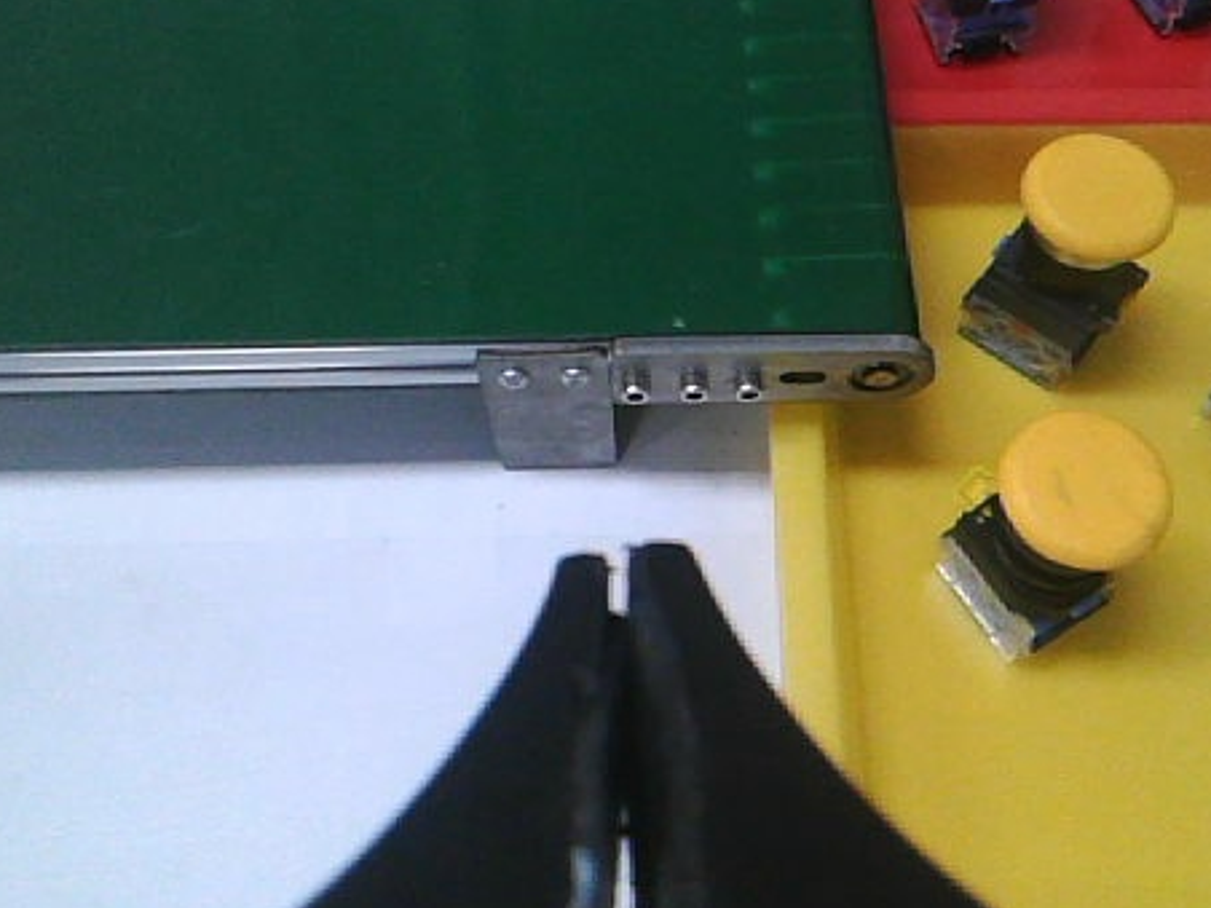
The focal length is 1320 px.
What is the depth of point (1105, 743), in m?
0.342
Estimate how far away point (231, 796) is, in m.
0.340
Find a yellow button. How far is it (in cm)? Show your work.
Pixel: (1086, 491)
Opposite edges: (1000, 490), (1169, 490)
Span in pixels = 1169 - 1000 = 169 px
Physical span ≈ 3.7 cm
Depth = focal length × physical span / span in pixels = 1320 × 3.7 / 169 = 28.9 cm
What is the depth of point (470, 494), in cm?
38.2
